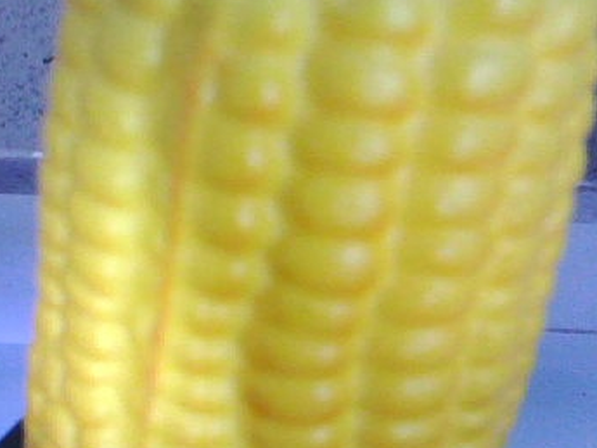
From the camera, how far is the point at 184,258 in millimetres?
67

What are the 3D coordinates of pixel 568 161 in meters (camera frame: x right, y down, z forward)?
(0.023, -0.005, 0.075)

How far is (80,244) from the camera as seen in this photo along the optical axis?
0.230ft

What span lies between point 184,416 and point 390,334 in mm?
18

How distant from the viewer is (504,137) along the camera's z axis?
0.226ft

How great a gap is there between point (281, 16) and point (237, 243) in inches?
0.68

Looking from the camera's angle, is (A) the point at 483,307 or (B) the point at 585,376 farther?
(B) the point at 585,376

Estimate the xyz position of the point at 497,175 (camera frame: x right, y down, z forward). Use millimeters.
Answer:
(16, -4, 69)

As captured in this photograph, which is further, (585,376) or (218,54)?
(585,376)

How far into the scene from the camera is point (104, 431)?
7.2cm

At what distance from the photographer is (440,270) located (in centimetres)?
6.9

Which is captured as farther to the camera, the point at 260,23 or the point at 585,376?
the point at 585,376

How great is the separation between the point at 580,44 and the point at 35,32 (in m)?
0.22

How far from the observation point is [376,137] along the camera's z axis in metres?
0.07

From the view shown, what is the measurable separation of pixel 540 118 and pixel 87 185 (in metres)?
0.04

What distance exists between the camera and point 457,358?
0.07m

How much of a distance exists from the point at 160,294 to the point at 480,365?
0.03 m

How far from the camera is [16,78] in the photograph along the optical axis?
256 mm

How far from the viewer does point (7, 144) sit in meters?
0.25

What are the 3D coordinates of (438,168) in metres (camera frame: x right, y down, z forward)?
(0.011, -0.004, 0.067)
